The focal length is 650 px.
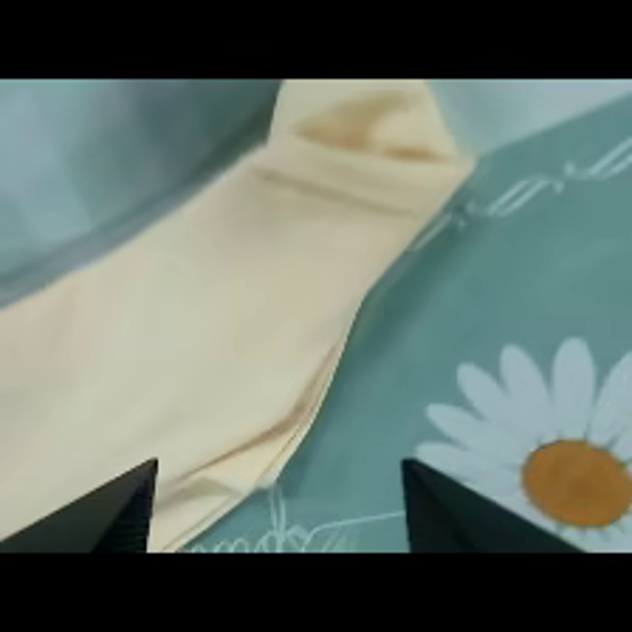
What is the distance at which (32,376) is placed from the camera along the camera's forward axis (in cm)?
38.0

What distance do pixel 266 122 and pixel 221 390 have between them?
0.13 meters

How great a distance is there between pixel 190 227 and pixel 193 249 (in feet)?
0.04

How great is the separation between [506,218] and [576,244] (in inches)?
1.02

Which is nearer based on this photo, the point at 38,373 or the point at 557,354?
the point at 557,354

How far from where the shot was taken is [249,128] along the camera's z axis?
0.28 m

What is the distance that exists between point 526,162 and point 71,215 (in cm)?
21.9

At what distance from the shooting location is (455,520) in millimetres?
154

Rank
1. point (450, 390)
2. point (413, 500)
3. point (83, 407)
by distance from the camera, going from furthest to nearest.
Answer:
point (83, 407) > point (450, 390) > point (413, 500)

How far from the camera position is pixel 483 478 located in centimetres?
27.4

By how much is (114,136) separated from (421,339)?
0.17m

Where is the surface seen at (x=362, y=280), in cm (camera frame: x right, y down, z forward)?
(3.7, -2.9, 27.0)

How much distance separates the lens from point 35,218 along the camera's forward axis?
0.34 m

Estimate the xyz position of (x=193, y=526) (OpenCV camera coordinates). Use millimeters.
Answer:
(-44, 95, 350)

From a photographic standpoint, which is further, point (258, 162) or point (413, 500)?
point (258, 162)

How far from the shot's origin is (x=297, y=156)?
0.874ft

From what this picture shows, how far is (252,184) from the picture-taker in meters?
0.28

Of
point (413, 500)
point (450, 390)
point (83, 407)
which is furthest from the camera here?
point (83, 407)

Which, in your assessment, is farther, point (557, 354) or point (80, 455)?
point (80, 455)

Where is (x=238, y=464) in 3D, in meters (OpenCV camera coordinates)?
(-0.018, 0.057, 0.325)

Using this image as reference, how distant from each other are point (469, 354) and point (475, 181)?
6.7 centimetres

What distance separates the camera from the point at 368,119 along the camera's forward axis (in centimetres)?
25.1

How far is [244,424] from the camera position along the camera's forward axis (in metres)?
0.32
